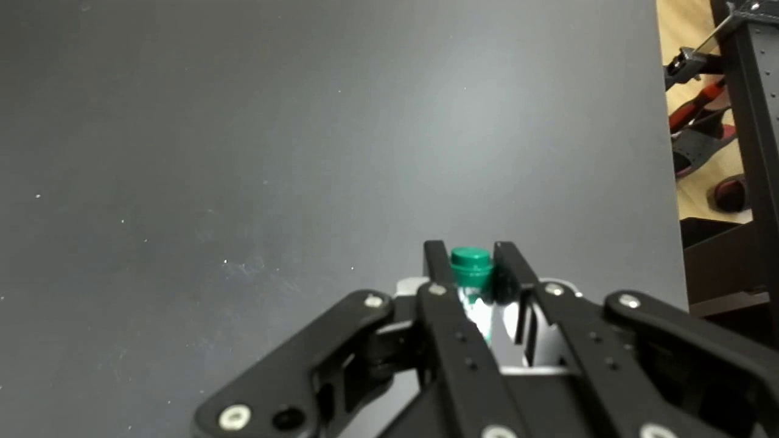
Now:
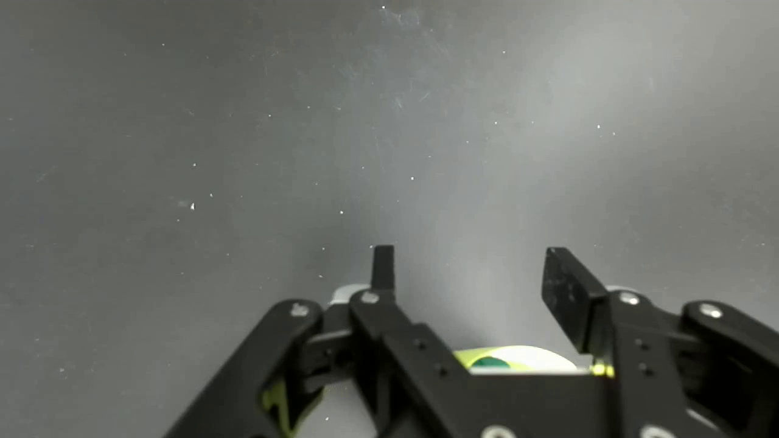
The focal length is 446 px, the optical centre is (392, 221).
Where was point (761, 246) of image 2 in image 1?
hidden
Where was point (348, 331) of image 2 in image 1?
on the gripper
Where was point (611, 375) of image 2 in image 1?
on the gripper
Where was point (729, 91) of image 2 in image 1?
[564, 235]
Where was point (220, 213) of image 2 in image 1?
out of view
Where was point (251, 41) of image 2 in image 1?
[95, 349]
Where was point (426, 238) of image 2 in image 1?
out of view
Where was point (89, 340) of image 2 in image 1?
out of view
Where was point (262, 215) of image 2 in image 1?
out of view
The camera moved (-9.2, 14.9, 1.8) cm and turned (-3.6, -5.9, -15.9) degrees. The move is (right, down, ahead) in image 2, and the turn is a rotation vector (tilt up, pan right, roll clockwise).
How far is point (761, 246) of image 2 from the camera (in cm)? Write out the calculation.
In image 1: hidden, so can't triangulate
Depth by eye ≈ 34.4 cm
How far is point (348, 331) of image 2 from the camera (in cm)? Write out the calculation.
In image 1: it moves with the camera, so can't triangulate
Depth by eye ≈ 11.7 cm
